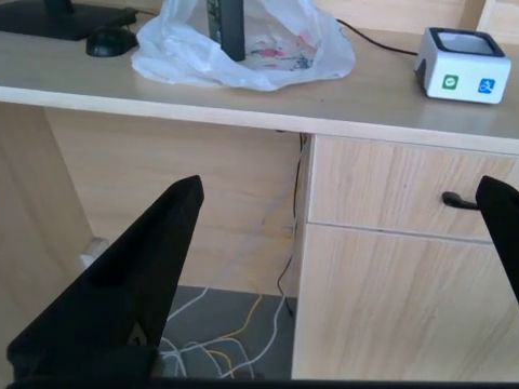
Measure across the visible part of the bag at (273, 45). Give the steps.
True size ≈ 29.3 cm
Endpoints: (140, 45), (350, 45)
Apparent size = 350 - 140 = 210 px
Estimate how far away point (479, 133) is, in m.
0.383
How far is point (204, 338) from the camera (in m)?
1.175
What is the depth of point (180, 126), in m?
0.919
